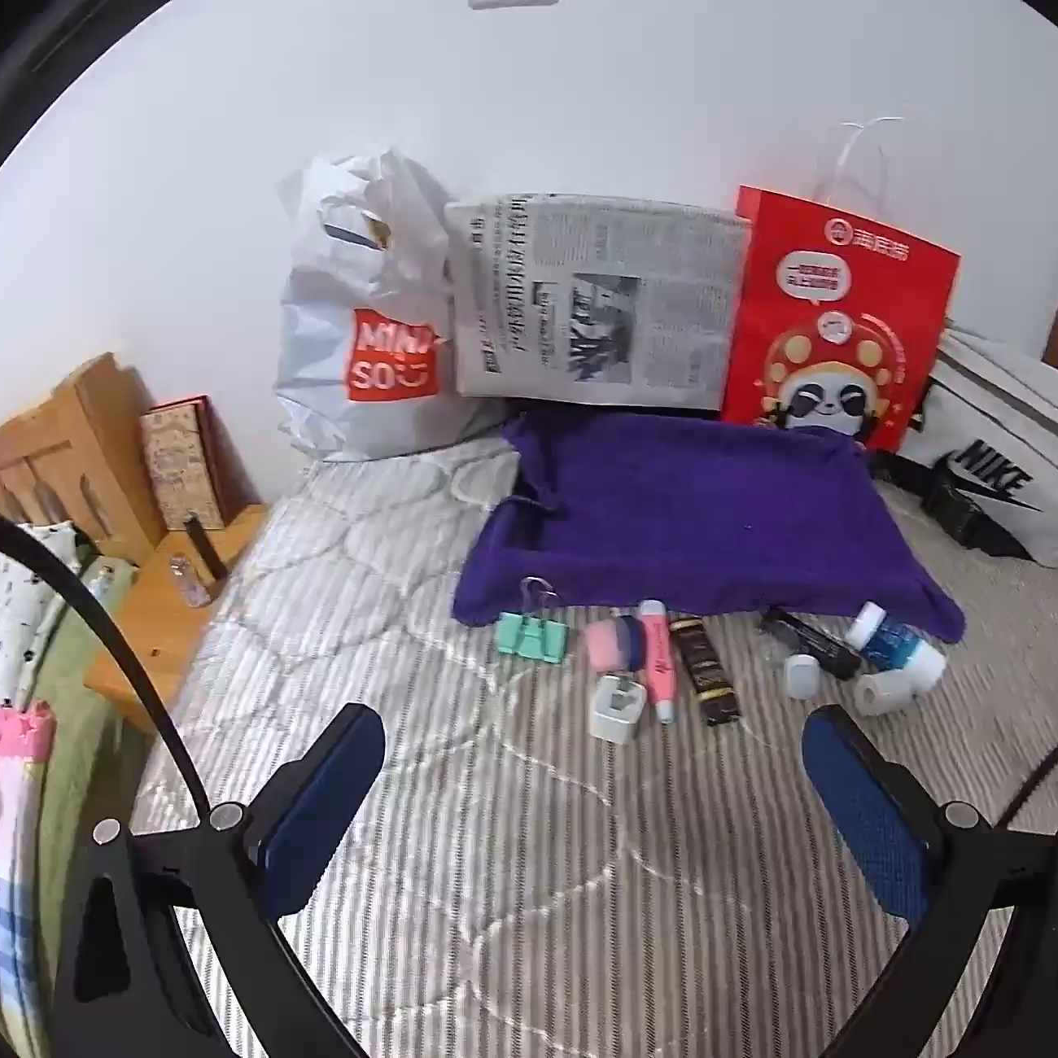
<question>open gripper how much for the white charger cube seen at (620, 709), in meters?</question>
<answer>0.03 meters</answer>
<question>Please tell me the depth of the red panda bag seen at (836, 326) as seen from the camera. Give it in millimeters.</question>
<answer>404 millimeters</answer>
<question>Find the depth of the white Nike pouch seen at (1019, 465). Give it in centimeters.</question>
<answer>38 centimeters</answer>
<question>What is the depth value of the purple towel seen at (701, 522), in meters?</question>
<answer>0.41 meters</answer>
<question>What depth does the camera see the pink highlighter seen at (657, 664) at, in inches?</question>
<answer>12 inches</answer>
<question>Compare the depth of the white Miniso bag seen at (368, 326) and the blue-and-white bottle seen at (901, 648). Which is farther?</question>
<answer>the white Miniso bag</answer>
